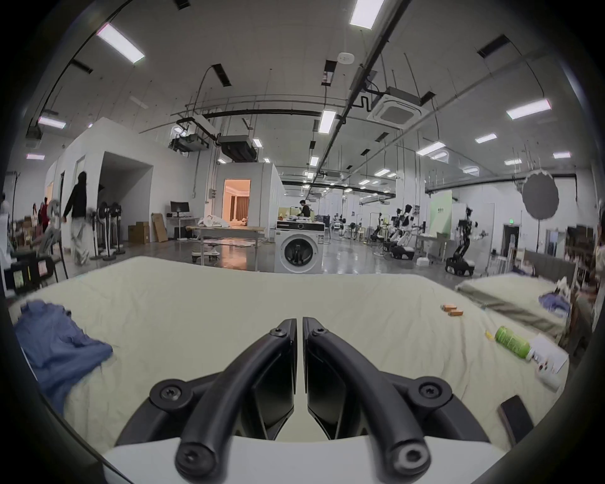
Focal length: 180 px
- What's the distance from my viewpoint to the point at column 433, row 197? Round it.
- 16 feet.
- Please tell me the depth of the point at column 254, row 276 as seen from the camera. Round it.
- 3 feet.
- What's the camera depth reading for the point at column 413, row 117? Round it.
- 9 feet.
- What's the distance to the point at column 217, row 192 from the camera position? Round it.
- 22 feet.
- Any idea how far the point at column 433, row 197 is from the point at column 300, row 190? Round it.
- 19 feet.
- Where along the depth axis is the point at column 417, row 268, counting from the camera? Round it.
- 12 feet.
